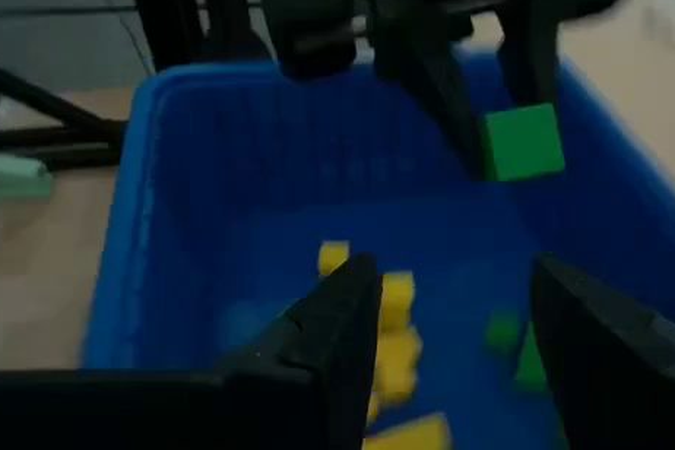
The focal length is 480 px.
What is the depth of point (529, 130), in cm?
22.0
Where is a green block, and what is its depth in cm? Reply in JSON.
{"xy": [522, 133], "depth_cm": 22.0}
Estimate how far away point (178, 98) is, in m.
0.441
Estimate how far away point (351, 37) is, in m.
0.231
